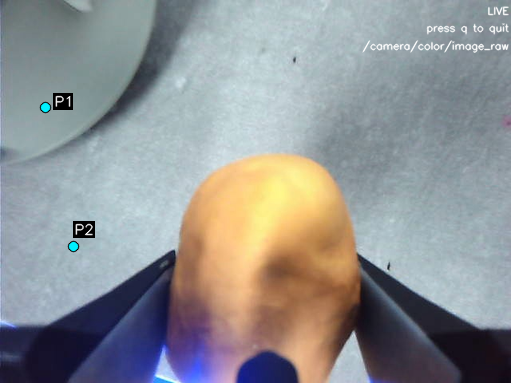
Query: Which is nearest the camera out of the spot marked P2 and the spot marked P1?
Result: the spot marked P1
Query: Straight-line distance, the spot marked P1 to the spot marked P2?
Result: 0.120 metres
